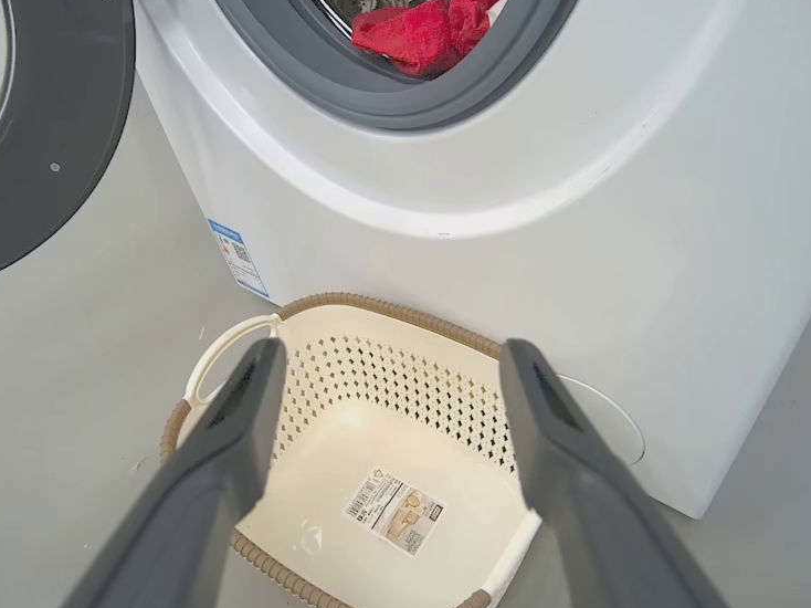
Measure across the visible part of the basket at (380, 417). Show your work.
Real span ≈ 23.4 cm
Opposite edges: (293, 593), (431, 317)
Span in pixels = sqrt((431 - 293)^2 + (593 - 317)^2) = 309 px
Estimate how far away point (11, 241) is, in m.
0.466
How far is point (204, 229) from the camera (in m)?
0.891
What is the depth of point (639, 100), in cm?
25.5
